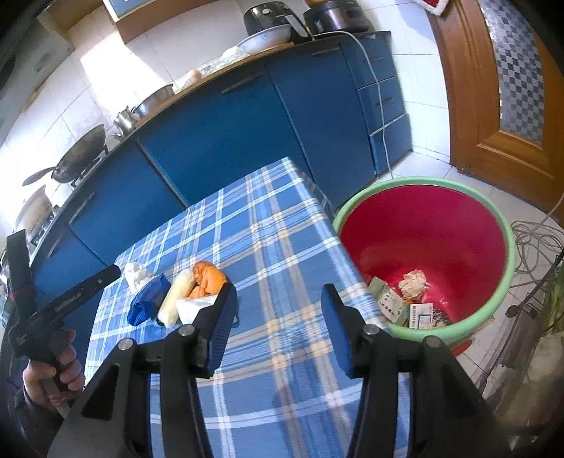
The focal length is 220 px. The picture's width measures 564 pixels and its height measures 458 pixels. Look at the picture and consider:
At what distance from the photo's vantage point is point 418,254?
1.207ft

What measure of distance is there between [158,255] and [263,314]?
29.8 centimetres

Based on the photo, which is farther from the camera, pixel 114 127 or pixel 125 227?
pixel 114 127

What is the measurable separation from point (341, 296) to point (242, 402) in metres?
0.135

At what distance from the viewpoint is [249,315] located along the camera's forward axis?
215 millimetres

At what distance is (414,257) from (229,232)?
0.358 m

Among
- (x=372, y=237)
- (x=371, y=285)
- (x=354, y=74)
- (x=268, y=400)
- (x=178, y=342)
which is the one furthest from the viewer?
(x=354, y=74)

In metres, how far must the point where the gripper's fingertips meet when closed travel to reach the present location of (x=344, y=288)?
0.087

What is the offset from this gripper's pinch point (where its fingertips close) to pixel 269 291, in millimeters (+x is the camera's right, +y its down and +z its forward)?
(-12, 25, 97)

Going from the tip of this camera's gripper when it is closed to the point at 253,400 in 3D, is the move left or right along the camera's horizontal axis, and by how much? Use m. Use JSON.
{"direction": "left", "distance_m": 0.024}

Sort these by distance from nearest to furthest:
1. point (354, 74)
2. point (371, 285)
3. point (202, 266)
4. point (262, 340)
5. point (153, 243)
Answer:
point (262, 340), point (202, 266), point (371, 285), point (153, 243), point (354, 74)

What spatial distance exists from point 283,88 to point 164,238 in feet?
2.001

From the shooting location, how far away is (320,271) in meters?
0.215

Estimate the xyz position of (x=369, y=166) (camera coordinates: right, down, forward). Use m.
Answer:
(0.462, -0.346, 1.006)

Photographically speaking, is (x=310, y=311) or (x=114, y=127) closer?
(x=310, y=311)

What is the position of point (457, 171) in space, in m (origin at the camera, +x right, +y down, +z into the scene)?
(0.991, -0.346, 0.867)

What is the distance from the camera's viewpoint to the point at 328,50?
0.604 metres

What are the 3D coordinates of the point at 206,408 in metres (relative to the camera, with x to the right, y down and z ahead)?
(-0.073, 0.173, 0.152)

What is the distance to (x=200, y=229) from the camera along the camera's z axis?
38.3cm

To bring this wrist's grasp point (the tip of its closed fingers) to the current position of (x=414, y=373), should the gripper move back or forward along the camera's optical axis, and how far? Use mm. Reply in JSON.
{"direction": "back", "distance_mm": 71}

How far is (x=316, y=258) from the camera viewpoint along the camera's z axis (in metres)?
0.229

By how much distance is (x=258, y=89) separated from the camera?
59.1cm

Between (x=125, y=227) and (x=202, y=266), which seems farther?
(x=125, y=227)

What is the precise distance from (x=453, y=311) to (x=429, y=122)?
109.3 cm

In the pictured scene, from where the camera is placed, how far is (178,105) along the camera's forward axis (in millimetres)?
504

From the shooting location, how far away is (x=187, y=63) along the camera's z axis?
774 millimetres

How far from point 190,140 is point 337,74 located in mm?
633
